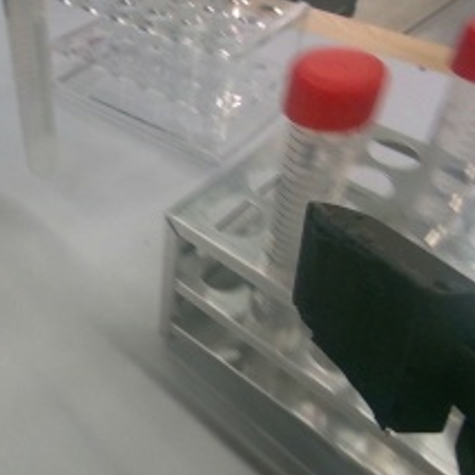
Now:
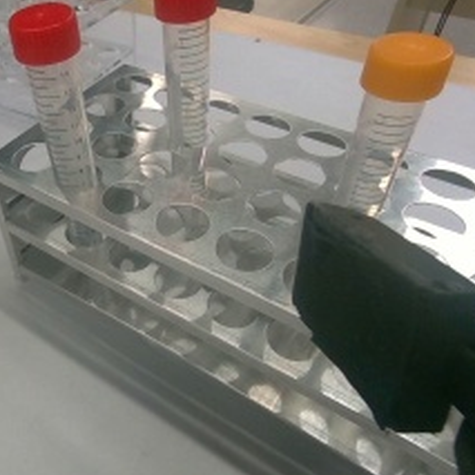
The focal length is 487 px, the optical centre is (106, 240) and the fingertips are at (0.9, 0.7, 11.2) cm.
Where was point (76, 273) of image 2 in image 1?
[242, 344]
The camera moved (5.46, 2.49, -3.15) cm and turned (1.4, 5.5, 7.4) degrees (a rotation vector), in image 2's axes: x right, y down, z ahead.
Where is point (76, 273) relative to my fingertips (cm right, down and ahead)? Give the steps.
In image 1: (242, 344)
Lens distortion: small
Without the rotation = (242, 344) rotated by (-1.4, -5.5, -7.4) degrees = (206, 339)
Parallax in x = 206 − 76 = 130 px
Pixels from centre = 206 − 106 = 100 px
Depth = (focal length × move right − pixels from centre × move ahead) ÷ parallax = (487 × 5.46 − 100 × (-3.15)) ÷ 130 = (2659.02 − (-315)) ÷ 130 = 2974.02 ÷ 130 = 22.9 cm
Right of the camera = (x − centre x) × depth ÷ focal length = (76 − 106) × 22.9 ÷ 487 = -1.4 cm
Down from the camera = (y − centre y) × depth ÷ focal length = (273 − 240) × 22.9 ÷ 487 = 1.6 cm
Offset = (right, down, depth) − fingertips = (-1.4, 1.6, 22.9) − (0.9, 0.7, 11.2) = (-2.3, 0.9, 11.7) cm
Would closing now pinch that exact spot? no
